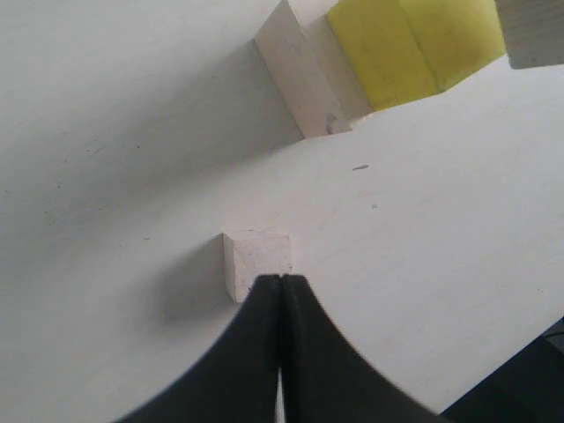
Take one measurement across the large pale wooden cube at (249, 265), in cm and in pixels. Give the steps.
Physical size ≈ 4.6 cm
Endpoints: (224, 267), (291, 262)
Size in pixels = √((291 − 224)² + (267 − 262)²) = 67 px
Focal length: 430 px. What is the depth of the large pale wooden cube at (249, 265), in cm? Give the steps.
Depth = focal length × physical size / size in pixels = 430 × 4.6 / 67 = 29.5 cm
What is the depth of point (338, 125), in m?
0.255
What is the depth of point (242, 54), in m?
0.303
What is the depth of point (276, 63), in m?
0.289
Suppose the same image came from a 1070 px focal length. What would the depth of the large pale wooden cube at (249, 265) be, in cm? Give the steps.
Depth = focal length × physical size / size in pixels = 1070 × 4.6 / 67 = 73.5 cm
